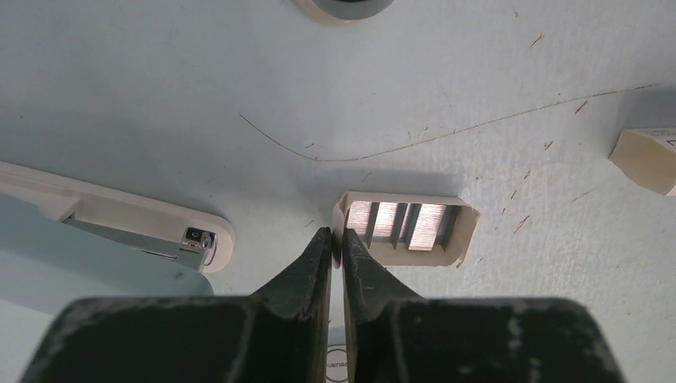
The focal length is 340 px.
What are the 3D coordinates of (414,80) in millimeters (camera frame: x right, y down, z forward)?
(29, -43, 132)

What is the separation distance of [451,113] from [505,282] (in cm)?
11.0

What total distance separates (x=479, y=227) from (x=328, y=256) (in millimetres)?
94

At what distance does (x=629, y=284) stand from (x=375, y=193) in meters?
0.173

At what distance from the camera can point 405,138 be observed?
143 millimetres

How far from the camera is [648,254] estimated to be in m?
0.191

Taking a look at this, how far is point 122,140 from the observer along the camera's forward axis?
5.29 inches

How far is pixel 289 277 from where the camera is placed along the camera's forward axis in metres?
0.090

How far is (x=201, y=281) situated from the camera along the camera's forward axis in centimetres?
12.2

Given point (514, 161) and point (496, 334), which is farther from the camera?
point (514, 161)

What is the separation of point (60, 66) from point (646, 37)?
216 mm

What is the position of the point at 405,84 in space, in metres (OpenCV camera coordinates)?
(0.025, -0.042, 0.132)

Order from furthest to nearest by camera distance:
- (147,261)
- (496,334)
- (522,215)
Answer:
(522,215) > (147,261) > (496,334)

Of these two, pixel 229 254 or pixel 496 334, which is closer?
pixel 496 334

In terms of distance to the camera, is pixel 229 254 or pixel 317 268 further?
pixel 229 254

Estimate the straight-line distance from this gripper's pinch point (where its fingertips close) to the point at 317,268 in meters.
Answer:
0.053

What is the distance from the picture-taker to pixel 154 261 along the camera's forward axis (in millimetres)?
119

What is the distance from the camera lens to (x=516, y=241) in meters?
0.178

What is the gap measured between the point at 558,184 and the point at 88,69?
0.202m

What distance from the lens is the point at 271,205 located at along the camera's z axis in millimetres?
155

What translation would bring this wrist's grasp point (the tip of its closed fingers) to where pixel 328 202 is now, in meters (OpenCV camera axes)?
(-0.004, -0.013, 0.007)

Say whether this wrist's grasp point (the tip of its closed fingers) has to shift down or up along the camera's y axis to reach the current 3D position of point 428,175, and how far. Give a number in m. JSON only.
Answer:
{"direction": "up", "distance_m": 0.025}

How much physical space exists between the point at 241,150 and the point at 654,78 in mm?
171

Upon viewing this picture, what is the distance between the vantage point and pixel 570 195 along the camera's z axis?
0.542 feet

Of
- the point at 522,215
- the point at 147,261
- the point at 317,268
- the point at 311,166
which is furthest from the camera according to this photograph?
the point at 522,215

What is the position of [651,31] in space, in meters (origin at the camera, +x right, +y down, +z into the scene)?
(0.118, -0.061, 0.129)

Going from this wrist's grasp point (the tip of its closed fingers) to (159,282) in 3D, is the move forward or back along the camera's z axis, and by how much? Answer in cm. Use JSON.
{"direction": "back", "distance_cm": 3.6}
